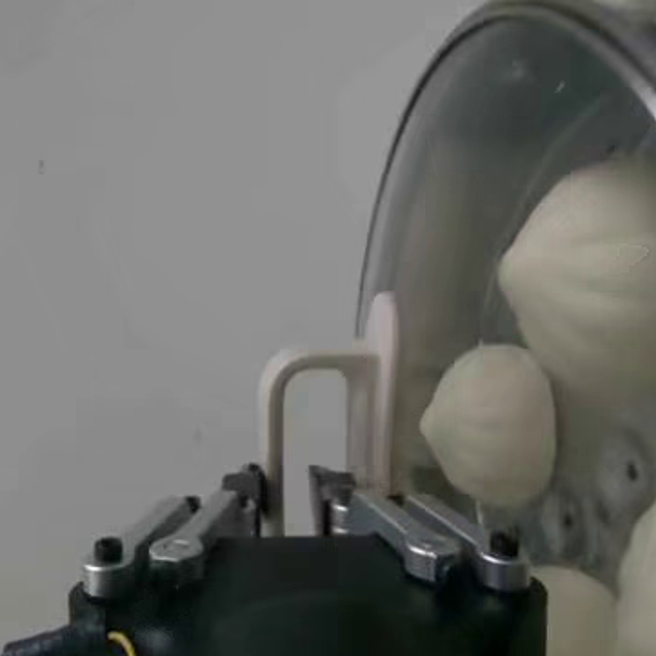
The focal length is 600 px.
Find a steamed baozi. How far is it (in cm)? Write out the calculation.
Pixel: (487, 420)
Edges: (487, 346), (487, 502)
Span in the image = 502 - 346 = 156 px
Real span ≈ 7.5 cm
Distance = focal length · real span / span in the image = 600 · 7.5 / 156 = 28.8 cm
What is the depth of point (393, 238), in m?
0.305
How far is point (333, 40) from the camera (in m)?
0.498
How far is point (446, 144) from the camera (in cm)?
25.6
